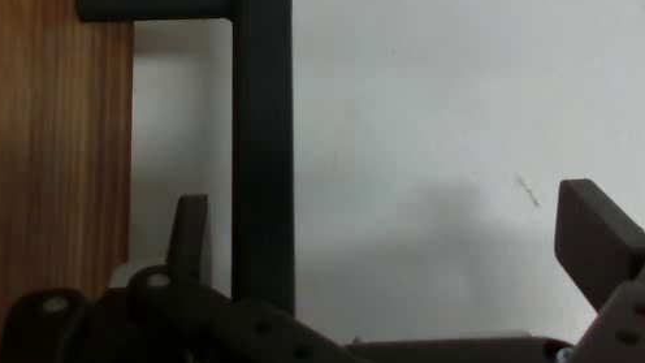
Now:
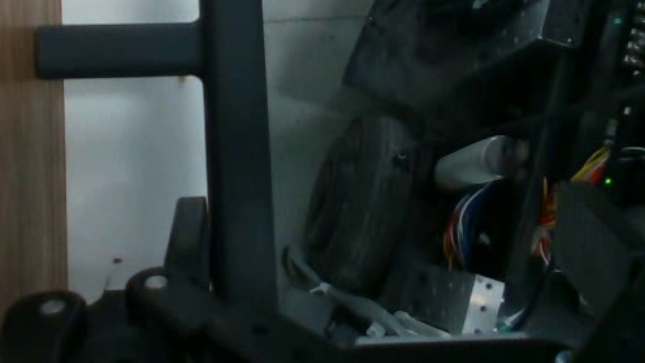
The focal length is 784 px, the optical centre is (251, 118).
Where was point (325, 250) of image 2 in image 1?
out of view
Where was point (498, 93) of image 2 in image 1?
out of view
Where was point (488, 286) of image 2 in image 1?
out of view
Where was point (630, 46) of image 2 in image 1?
out of view
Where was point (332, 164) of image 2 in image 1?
out of view
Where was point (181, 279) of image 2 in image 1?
on the gripper
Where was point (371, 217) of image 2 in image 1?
out of view
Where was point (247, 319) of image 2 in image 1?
on the gripper
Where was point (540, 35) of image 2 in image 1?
out of view
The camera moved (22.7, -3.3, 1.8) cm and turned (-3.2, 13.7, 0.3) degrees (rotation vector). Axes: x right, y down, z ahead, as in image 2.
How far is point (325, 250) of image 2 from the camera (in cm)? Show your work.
In image 1: out of view, so can't triangulate
Depth by eye ≈ 66.8 cm
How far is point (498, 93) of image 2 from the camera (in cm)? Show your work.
In image 1: out of view, so can't triangulate
Depth by eye ≈ 66.0 cm
